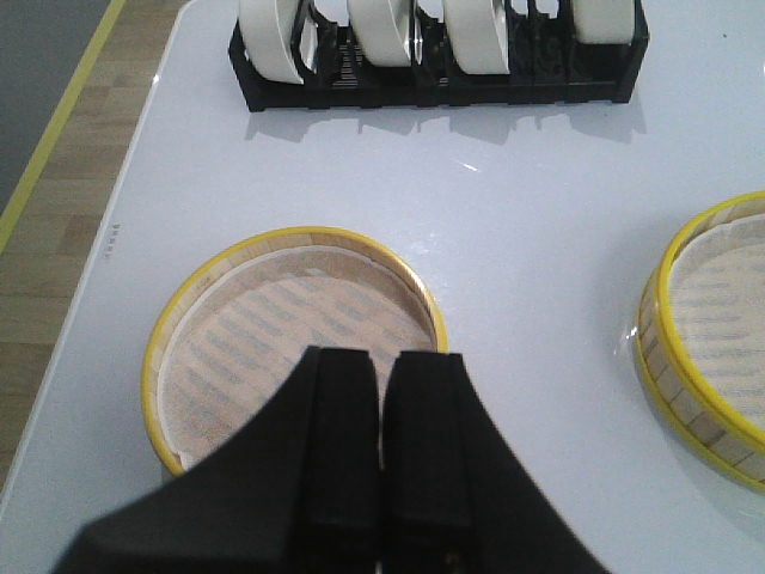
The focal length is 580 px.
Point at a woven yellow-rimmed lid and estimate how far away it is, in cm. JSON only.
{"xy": [288, 289], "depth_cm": 49.1}
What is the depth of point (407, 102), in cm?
62.6
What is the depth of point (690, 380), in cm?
37.9
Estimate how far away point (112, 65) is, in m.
2.15
